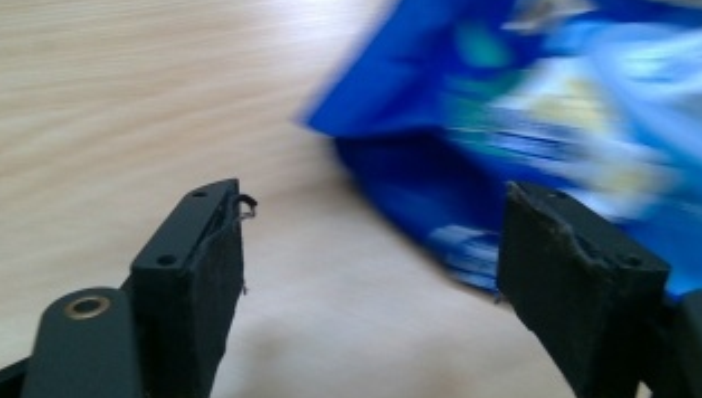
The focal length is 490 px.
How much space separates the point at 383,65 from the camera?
15.5 centimetres

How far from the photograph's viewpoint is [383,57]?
156 millimetres

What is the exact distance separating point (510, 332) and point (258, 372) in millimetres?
68

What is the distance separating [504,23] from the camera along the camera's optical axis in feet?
0.570

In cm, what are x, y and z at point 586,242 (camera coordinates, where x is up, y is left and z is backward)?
(-0.7, -3.7, -7.7)

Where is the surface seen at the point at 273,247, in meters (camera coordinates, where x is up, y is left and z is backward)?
(-0.014, 0.023, -0.142)

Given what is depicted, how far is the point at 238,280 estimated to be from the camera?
9.7 centimetres

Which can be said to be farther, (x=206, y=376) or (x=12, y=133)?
(x=12, y=133)

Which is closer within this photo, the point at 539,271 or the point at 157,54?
the point at 539,271

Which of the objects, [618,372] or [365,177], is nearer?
[618,372]

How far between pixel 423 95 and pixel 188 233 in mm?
97

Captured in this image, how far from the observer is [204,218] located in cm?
8.4

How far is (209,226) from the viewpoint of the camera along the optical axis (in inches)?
3.26

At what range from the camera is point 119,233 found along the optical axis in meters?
0.142

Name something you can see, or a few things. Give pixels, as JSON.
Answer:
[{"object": "blurred packet", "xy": [575, 108]}]

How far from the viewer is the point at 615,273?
7.1 centimetres

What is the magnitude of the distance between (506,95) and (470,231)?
0.044 metres

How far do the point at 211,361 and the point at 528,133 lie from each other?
4.18 inches
